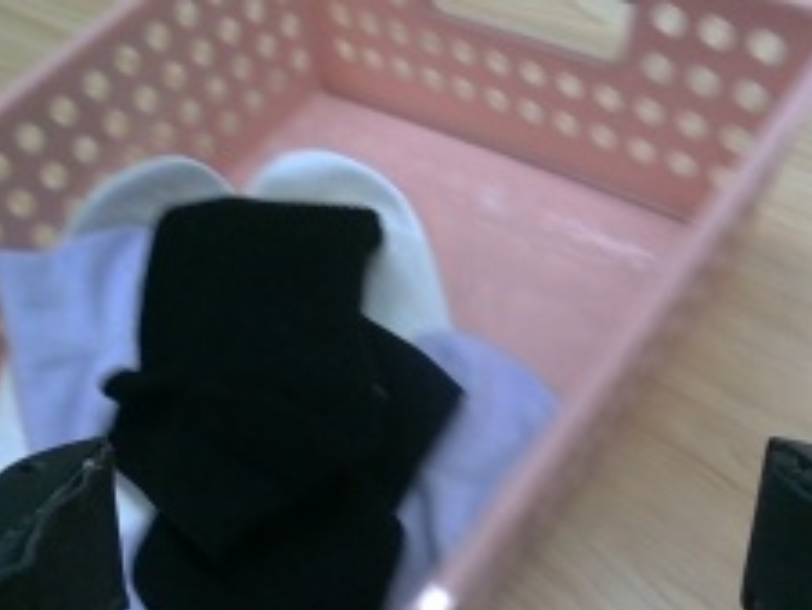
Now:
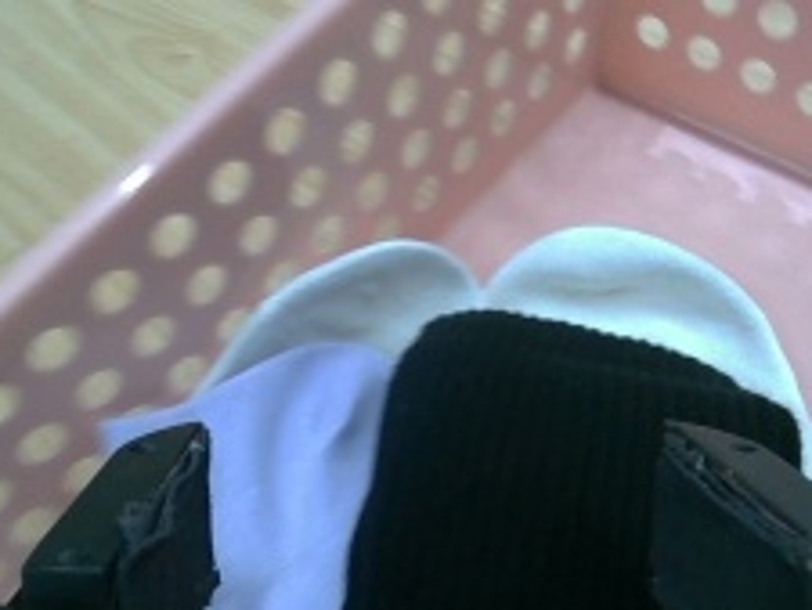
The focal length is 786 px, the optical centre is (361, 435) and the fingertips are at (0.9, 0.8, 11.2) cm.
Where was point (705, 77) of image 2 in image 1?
[404, 82]
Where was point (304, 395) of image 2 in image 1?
[123, 255]
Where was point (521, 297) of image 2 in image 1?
[257, 191]
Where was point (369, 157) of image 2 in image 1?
[158, 111]
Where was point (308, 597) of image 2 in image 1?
[122, 358]
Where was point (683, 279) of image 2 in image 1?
[356, 177]
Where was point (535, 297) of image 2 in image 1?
[266, 191]
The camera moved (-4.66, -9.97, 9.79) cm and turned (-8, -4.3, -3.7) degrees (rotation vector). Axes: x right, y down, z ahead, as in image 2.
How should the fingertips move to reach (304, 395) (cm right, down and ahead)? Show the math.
Match in image 1: (123, 255)
Lens distortion: small
Without the rotation = (123, 255) rotated by (8, 4.3, 3.7) degrees = (193, 126)
Parallax in y = 126 - 395 = -269 px
Pixels from centre = 126 - 435 = -309 px
Depth = (focal length × move down - pixels from centre × move ahead) / parallax = (786 × (-9.97) - (-309) × 9.79) / (-269) = (-7836.42 - (-3025.11)) / (-269) = -4811.31 / (-269) = 17.9 cm
Right of the camera = (x - centre x) × depth / focal length = (304 - 361) × 17.9 / 786 = -1.3 cm
Down from the camera = (y - centre y) × depth / focal length = (395 - 435) × 17.9 / 786 = -0.9 cm
From the fingertips = (right, down, depth) - fingertips = (-1.3, -0.9, 17.9) - (0.9, 0.8, 11.2) = (-2.2, -1.7, 6.7) cm
Between the fingers? no
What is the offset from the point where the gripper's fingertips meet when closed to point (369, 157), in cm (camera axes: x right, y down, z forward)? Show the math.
Match in image 1: (158, 111)
Lens distortion: small
Without the rotation = (158, 111) rotated by (8, 4.3, 3.7) degrees = (234, -31)
Parallax in y = -31 - 157 = -188 px
Pixels from centre = -31 - 435 = -466 px
Depth = (focal length × move down - pixels from centre × move ahead) / parallax = (786 × (-9.97) - (-466) × 9.79) / (-188) = (-7836.42 - (-4562.14)) / (-188) = -3274.28 / (-188) = 17.4 cm
Right of the camera = (x - centre x) × depth / focal length = (369 - 361) × 17.4 / 786 = 0.2 cm
Down from the camera = (y - centre y) × depth / focal length = (157 - 435) × 17.4 / 786 = -6.2 cm
From the fingertips = (right, down, depth) - fingertips = (0.2, -6.2, 17.4) - (0.9, 0.8, 11.2) = (-0.7, -7.0, 6.2) cm
Between the fingers? no
